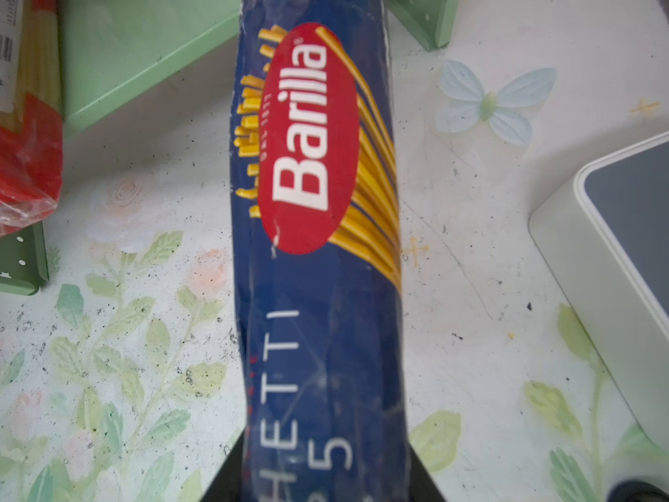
Along the camera's viewing axis, pixel (106, 472) is 231 mm out.
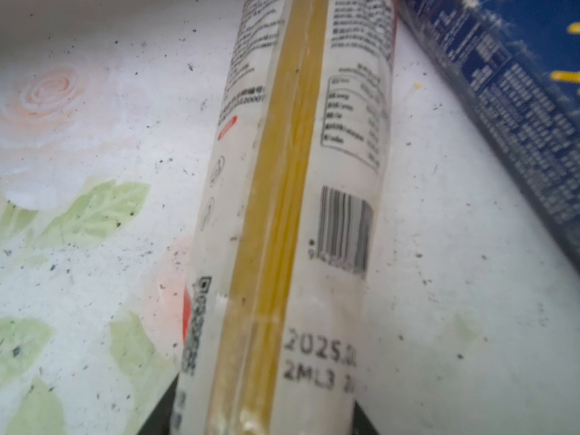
Along the camera's viewing axis, pixel (320, 353) is 63 mm out.
